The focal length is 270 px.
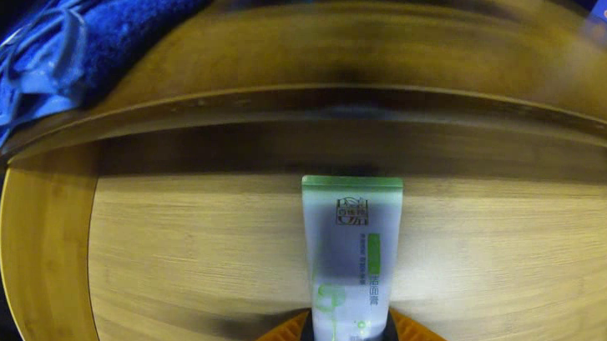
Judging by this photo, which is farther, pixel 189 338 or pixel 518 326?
pixel 189 338

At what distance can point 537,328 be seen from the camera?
10.1 centimetres

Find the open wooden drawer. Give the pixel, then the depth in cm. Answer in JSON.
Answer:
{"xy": [495, 277], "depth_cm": 12.4}

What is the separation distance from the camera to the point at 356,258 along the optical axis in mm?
105

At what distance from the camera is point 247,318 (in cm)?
14.4

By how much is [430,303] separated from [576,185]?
16.3cm

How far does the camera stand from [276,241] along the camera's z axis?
0.523ft

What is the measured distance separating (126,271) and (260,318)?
0.394ft

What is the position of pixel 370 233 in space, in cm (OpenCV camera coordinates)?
(2.6, 2.8, 10.4)

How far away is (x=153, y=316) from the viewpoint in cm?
15.2

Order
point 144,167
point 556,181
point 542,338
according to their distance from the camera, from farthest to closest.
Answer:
point 144,167
point 556,181
point 542,338

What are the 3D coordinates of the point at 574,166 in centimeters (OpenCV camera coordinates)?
(21.4, -1.5, 13.9)

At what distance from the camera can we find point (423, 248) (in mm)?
138

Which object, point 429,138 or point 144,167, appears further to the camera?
point 144,167

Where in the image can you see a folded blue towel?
(144, 2)

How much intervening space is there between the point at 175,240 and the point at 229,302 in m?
0.06

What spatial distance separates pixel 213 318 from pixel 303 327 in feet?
0.23

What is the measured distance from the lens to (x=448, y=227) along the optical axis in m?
0.14

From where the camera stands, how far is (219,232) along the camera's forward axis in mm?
168
